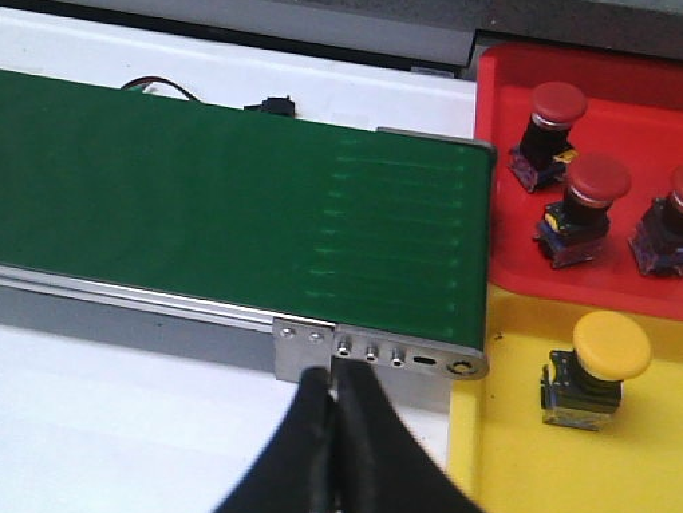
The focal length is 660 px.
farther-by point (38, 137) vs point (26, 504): 2.3 inches
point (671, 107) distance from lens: 22.0 inches
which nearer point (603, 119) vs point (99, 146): point (99, 146)
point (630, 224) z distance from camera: 19.0 inches
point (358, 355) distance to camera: 13.9 inches
